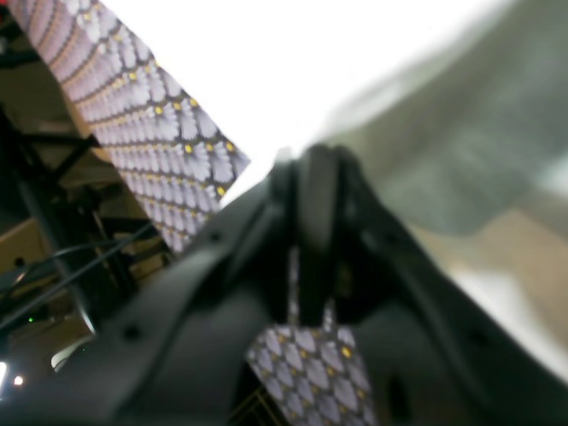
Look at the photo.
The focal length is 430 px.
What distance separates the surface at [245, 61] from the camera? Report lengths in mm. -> 180 millimeters.
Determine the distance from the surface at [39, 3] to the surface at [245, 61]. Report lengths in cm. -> 41.6 centimeters.
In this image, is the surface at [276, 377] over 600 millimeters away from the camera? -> No.
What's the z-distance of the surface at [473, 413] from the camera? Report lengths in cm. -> 5.3 centimeters.
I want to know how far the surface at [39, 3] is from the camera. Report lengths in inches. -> 18.5 inches.
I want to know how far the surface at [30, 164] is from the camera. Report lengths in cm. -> 123.1 centimeters.
